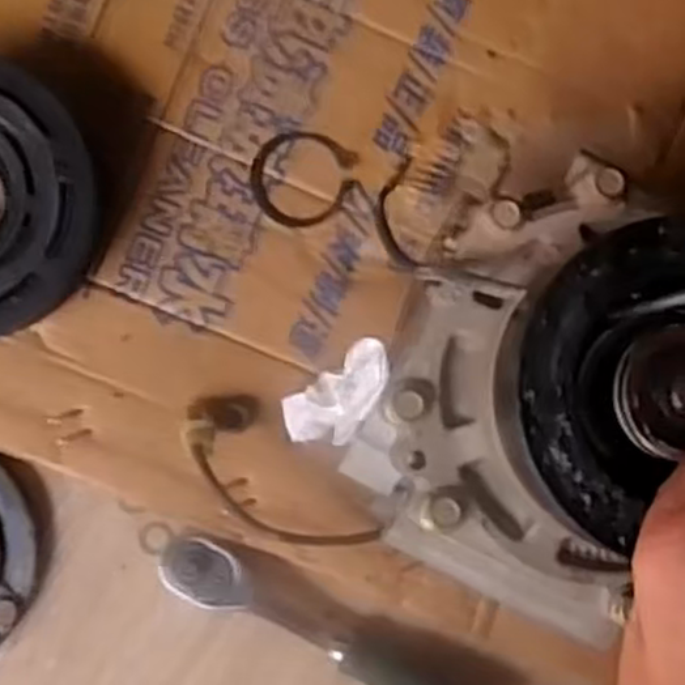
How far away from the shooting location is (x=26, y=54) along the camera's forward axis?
395 millimetres

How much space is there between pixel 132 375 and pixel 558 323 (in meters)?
0.21

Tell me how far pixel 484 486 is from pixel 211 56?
21.0cm

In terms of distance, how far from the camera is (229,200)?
40.6cm

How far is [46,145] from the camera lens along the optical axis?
365mm

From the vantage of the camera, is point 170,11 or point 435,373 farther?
point 170,11

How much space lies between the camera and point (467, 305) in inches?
11.90

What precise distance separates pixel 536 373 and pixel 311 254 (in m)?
0.18

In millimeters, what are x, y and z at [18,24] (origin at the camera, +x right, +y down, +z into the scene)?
(-125, -123, 395)

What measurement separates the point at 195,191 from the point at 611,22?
0.18 m

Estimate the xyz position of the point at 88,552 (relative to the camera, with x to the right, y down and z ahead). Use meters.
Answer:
(-0.103, 0.086, 0.415)

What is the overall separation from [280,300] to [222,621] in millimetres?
137

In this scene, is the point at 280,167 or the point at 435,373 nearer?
the point at 435,373

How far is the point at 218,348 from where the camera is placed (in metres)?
0.41

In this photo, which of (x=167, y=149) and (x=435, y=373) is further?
(x=167, y=149)

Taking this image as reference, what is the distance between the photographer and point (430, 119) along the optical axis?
16.03 inches

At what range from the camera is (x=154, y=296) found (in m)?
0.40

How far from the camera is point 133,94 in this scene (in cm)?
40.1

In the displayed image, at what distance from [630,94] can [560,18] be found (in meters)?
0.04

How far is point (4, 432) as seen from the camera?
0.40 meters

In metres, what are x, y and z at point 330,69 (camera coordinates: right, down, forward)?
(-0.005, -0.109, 0.405)
